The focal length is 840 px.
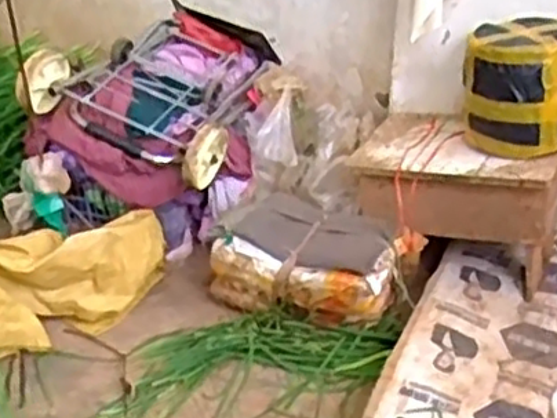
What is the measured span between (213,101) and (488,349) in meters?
0.84

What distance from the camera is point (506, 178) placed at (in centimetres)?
162.8

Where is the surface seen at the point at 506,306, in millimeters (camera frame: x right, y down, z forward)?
(474, 203, 1728)

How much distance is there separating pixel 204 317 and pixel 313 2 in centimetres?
90.8

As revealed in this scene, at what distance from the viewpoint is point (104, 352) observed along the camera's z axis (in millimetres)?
1668

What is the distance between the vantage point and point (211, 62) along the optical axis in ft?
6.92

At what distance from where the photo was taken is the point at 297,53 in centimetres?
229.5

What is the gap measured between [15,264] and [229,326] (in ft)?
1.42

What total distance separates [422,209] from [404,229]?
0.188ft

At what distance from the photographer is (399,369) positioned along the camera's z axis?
1.46m

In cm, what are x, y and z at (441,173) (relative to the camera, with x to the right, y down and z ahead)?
(32.7, -7.2, 167.1)

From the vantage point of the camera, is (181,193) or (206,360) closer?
(206,360)

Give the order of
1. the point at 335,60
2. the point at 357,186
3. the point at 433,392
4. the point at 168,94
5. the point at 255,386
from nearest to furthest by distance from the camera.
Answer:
the point at 433,392
the point at 255,386
the point at 357,186
the point at 168,94
the point at 335,60

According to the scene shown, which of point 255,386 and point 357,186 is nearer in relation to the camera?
point 255,386

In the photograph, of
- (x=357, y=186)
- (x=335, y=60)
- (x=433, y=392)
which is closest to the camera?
(x=433, y=392)

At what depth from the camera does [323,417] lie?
4.928 ft

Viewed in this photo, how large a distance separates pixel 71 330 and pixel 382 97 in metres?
1.03

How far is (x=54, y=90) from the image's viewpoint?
1855 mm

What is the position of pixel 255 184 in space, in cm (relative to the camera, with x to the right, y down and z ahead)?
(-5.4, -5.9, 200.8)

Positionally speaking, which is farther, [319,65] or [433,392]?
[319,65]

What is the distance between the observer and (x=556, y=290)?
6.025ft

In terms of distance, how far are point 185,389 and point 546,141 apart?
33.17 inches

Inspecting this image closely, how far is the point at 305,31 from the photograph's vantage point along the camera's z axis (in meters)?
2.25
